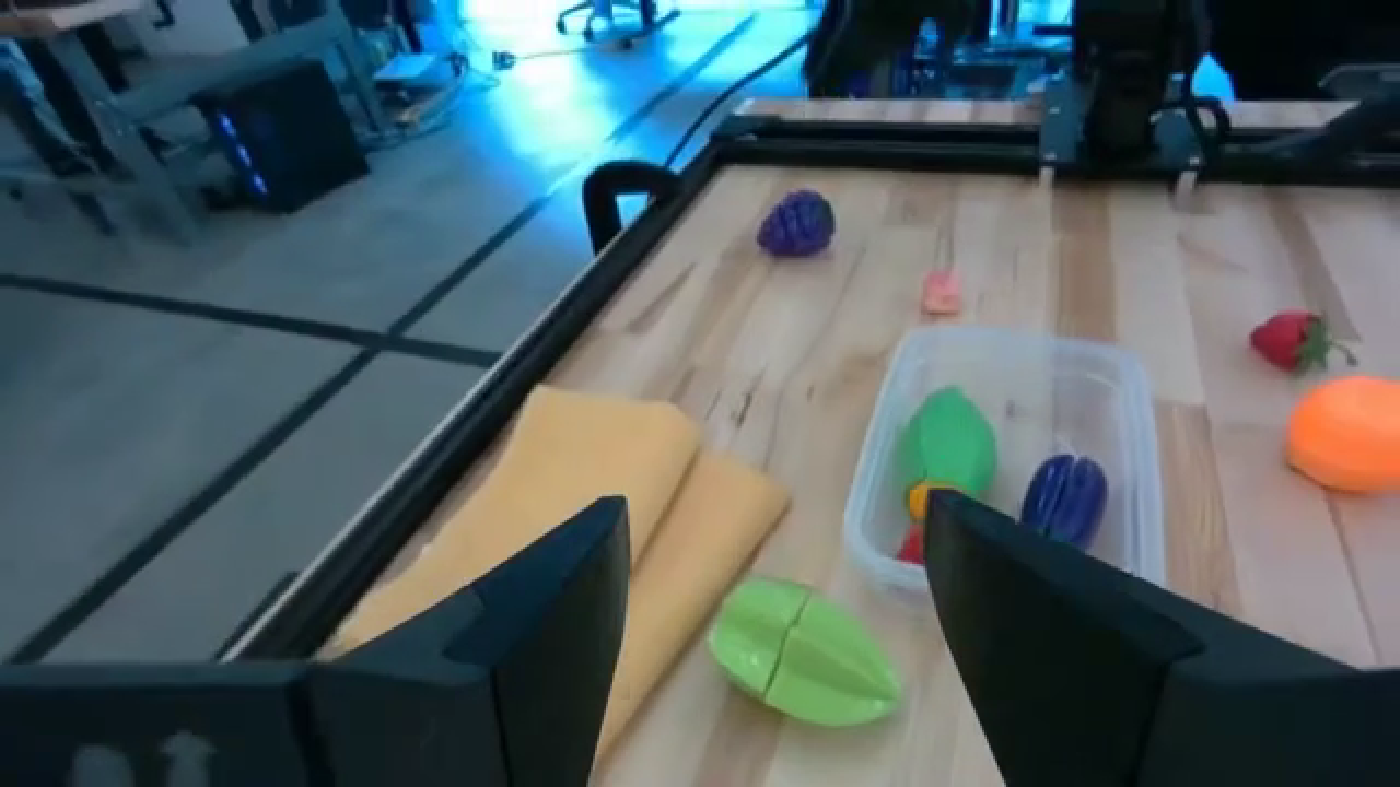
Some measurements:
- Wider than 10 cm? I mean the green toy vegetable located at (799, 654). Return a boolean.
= false
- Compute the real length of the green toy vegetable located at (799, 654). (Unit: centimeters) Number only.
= 7.7
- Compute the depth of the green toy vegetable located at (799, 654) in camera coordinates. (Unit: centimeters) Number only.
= 27.9
